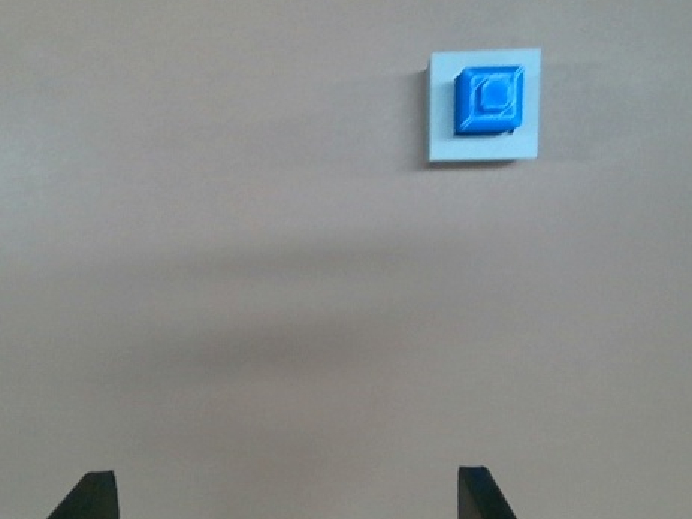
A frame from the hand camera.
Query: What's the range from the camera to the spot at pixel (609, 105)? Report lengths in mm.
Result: 559 millimeters
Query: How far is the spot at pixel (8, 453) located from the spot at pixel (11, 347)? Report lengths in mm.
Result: 134 millimeters
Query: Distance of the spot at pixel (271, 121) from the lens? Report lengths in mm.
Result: 589 millimeters
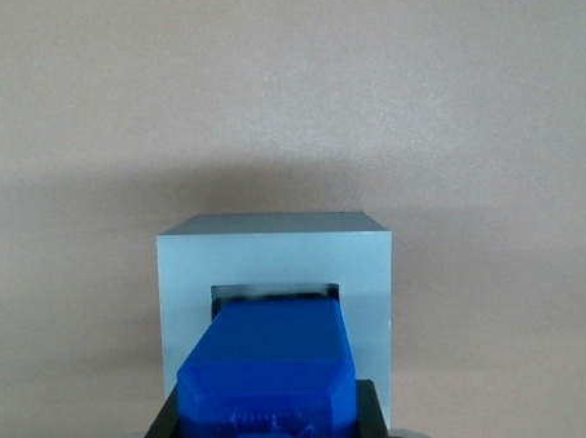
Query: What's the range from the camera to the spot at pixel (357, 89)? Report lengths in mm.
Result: 263 millimeters
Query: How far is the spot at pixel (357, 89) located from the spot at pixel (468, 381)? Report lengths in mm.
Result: 176 millimeters
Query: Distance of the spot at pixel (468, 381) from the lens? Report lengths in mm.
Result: 280 millimeters
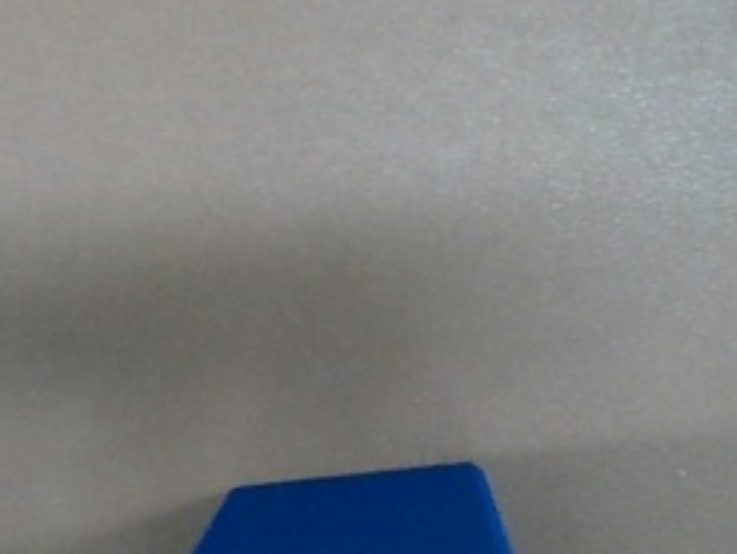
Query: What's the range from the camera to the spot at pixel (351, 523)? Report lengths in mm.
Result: 164 millimeters
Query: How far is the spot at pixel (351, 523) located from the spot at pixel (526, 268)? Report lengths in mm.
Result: 54 millimeters
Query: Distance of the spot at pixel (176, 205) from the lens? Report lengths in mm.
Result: 189 millimeters
